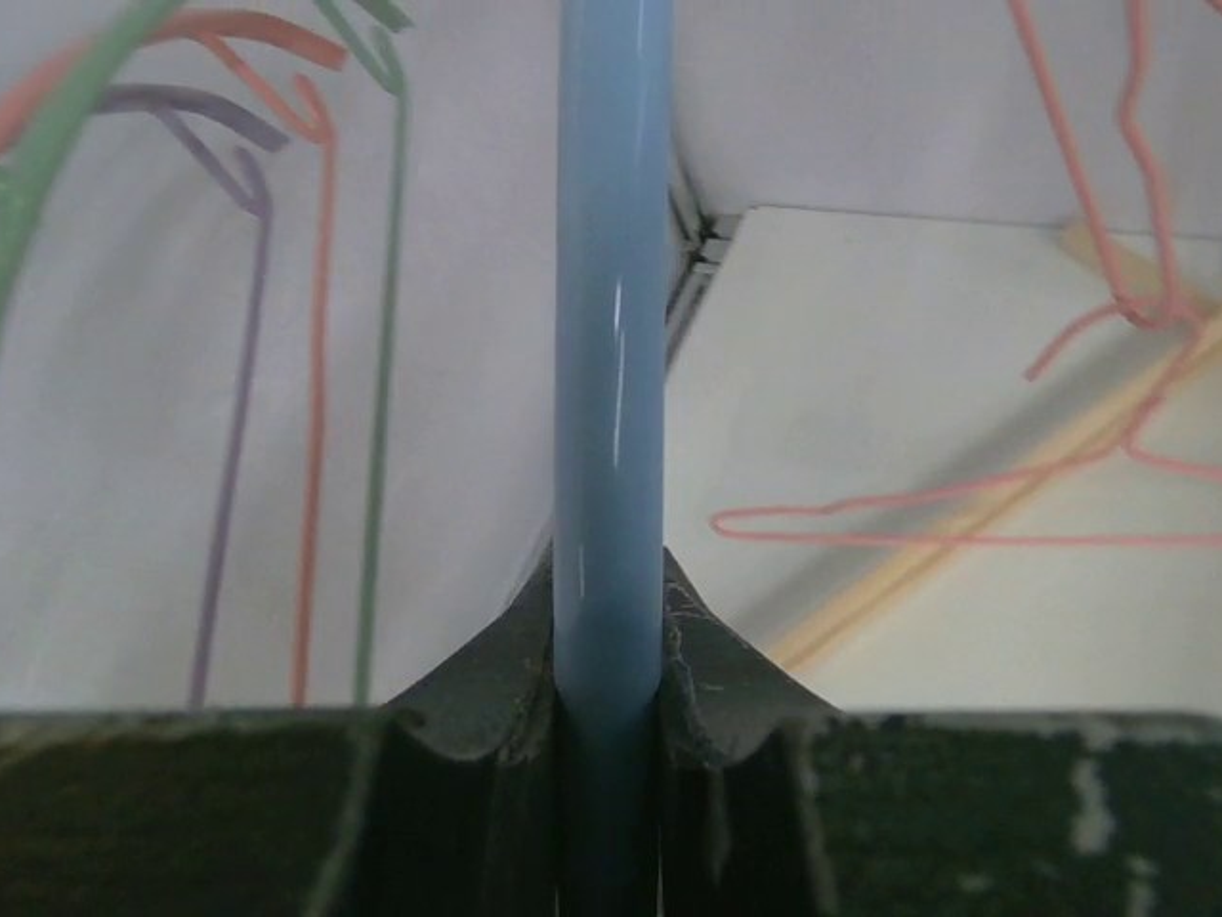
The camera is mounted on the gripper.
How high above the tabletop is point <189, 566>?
23.9cm

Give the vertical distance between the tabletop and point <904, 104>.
11.0cm

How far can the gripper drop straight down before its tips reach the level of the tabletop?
41.6cm

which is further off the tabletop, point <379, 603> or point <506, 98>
point <506, 98>

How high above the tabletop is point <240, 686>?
16.2cm

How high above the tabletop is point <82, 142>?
40.6cm

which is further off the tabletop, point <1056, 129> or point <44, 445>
point <44, 445>

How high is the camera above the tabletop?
54.5cm

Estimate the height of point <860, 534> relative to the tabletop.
0.0cm

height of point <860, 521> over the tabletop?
0.0cm

